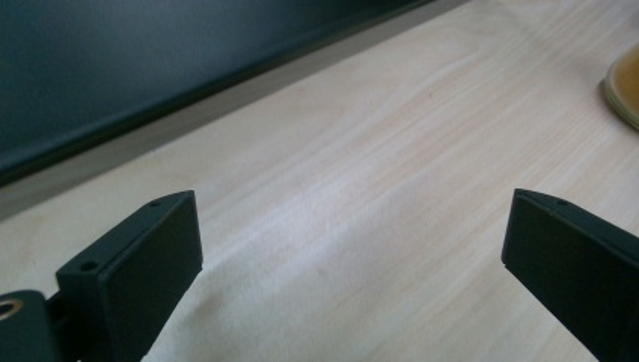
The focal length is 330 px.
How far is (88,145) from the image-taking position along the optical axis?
0.471 ft

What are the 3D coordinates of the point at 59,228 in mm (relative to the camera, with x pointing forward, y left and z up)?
(123, 99, -18)

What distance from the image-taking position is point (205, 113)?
0.164 m

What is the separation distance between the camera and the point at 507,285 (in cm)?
14.4

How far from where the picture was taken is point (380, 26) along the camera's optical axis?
22.6 cm

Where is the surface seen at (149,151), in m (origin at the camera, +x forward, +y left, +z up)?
(0.147, 0.077, 0.013)

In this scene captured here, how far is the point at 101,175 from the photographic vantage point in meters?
0.137

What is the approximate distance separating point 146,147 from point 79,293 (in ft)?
0.333

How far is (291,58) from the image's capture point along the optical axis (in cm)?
19.4

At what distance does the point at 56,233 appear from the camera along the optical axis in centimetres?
12.2

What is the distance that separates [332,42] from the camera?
208 millimetres

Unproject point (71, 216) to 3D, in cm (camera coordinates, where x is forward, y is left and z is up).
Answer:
(12.6, 9.6, -1.4)

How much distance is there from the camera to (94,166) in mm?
139

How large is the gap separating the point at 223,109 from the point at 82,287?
0.122 meters
